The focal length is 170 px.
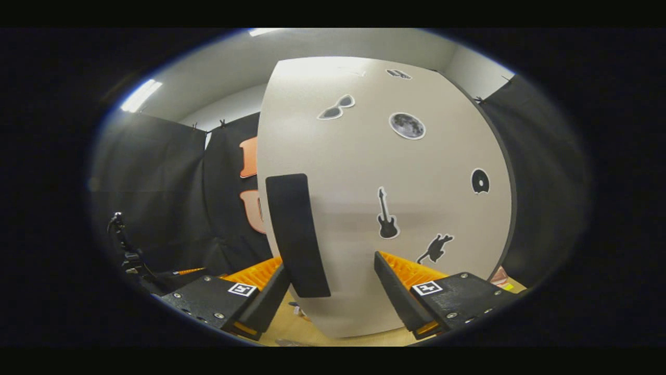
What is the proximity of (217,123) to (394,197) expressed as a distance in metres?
1.489

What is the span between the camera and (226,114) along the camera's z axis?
3.376ft

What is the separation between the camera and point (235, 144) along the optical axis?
2.891ft

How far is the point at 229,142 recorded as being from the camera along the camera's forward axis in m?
0.880

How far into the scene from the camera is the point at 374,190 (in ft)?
0.509

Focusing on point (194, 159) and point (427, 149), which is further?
point (194, 159)

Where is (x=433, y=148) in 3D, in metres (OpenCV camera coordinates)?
(0.114, -0.056, 0.158)

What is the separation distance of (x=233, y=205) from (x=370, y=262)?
103.0 cm

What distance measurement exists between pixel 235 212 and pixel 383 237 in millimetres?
1034

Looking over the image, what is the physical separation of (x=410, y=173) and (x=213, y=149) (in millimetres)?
1192

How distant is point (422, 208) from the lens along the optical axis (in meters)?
0.155

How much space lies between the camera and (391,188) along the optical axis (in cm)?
15.6

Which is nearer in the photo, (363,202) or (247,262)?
(363,202)

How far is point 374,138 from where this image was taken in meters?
0.159

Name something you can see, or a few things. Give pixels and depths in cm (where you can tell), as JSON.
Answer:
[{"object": "sticker-covered door", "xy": [395, 172], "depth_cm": 15.7}, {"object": "black vertical handle", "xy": [297, 234]}]

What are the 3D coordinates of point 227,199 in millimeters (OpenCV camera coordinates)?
(-686, 58, 910)

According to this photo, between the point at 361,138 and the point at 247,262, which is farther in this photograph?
the point at 247,262

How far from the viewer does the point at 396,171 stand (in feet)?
0.514
